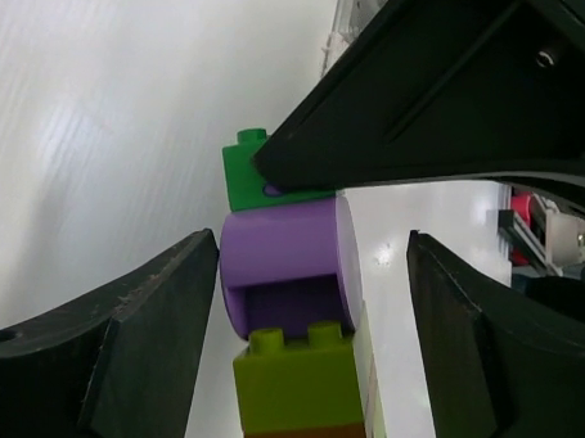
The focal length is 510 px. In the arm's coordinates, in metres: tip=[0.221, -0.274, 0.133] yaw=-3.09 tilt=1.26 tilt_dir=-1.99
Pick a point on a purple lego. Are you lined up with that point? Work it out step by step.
Purple lego: at (289, 258)
Where the gripper would land if lowered vertically: (74, 248)
Offset right in the picture ≈ -0.019 m, after correcting for the viewing angle (in raw pixels, the point is right of the landing spot)
Offset up in the picture ≈ -0.004 m
Picture right, in the arm's axes = (cos(yaw), sin(yaw)) = (cos(-3.09), sin(-3.09)) = (-0.999, -0.052)
Picture up, in the arm's axes = (-sin(yaw), cos(yaw)) = (0.052, -0.999)
Move = offset right * picture right + offset up * picture up = -0.019 * (-0.999, -0.052) + (-0.004) * (0.052, -0.999) = (0.019, 0.005) m
Target = tip + move = (0.221, -0.274) + (0.019, 0.005) = (0.240, -0.269) m
Distance to move = sqrt(0.019^2 + 0.005^2) = 0.01965 m
Lined up (within 0.02 m)? 0.01965 < 0.02, so yes
